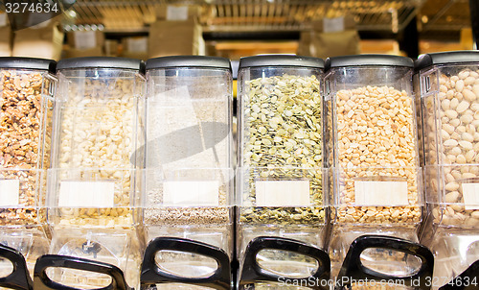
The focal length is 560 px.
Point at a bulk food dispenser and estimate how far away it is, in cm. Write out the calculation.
Pixel: (373, 151)
Opposite edges: (369, 55), (384, 270)
Size in the image = sqrt((384 - 369)^2 + (270 - 55)^2) = 216 px
True size ≈ 45.4 cm
Distance from the camera = focal length * true size / size in the image = 560 * 45.4 / 216 = 117.7 cm
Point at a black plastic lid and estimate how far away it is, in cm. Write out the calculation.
Pixel: (368, 60)
Opposite edges: (326, 61), (412, 60)
Size in the image = sqrt((412 - 326)^2 + (61 - 60)^2) = 86 px
True size ≈ 19.0 cm
Distance from the camera = focal length * true size / size in the image = 560 * 19.0 / 86 = 123.7 cm
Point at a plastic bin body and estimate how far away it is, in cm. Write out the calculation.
Pixel: (281, 157)
Opposite edges: (279, 57), (285, 276)
Size in the image = sqrt((285 - 279)^2 + (276 - 57)^2) = 219 px
True size ≈ 46.3 cm
Distance from the camera = focal length * true size / size in the image = 560 * 46.3 / 219 = 118.4 cm
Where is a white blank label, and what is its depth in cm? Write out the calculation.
Pixel: (86, 194)
Opposite edges: (59, 195), (114, 194)
Size in the image = sqrt((114 - 59)^2 + (195 - 194)^2) = 55 px
True size ≈ 11.3 cm
Distance from the camera = focal length * true size / size in the image = 560 * 11.3 / 55 = 115.1 cm
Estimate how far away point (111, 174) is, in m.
1.18
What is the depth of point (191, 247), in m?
1.08
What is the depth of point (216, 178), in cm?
118.3
